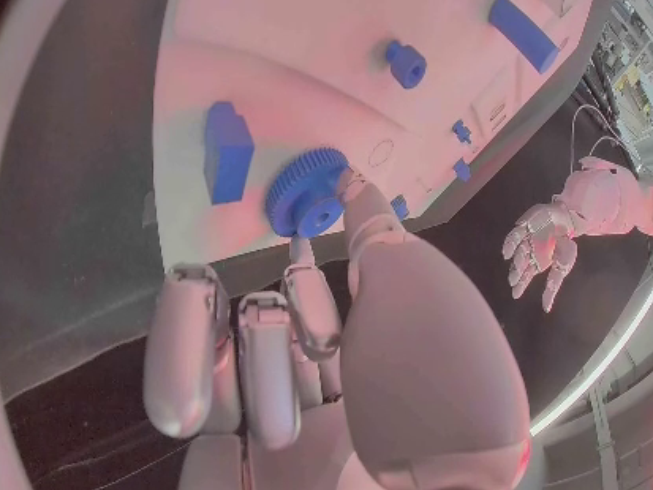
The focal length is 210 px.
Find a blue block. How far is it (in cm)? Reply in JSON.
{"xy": [225, 147], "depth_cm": 5.4}
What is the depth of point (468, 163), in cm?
31.6
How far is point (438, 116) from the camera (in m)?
0.155
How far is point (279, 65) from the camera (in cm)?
6.4
